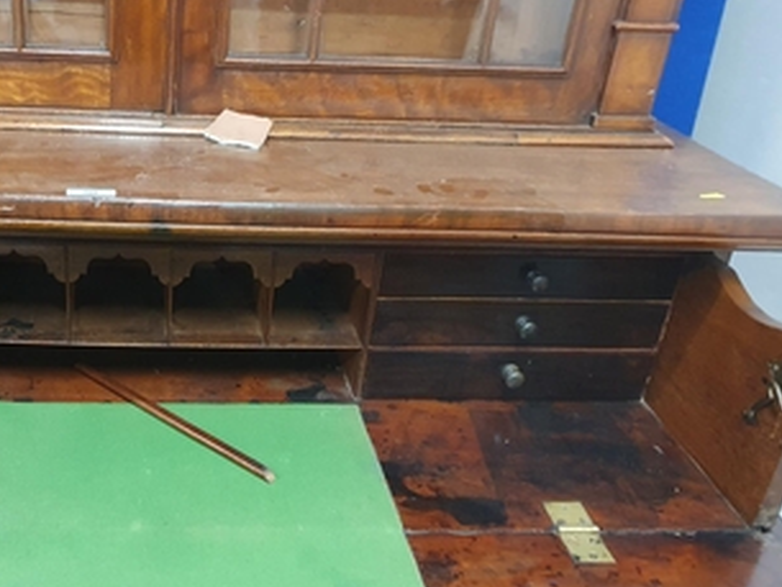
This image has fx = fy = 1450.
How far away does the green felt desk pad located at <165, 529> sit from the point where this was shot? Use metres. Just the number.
1.367
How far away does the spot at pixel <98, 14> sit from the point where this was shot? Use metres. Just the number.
1.517
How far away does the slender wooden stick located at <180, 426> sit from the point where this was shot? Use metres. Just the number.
1.492
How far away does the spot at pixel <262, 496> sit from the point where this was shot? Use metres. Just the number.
1.411
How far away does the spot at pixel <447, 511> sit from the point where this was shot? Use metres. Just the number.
1.413
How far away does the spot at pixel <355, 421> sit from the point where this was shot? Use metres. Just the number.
1.519
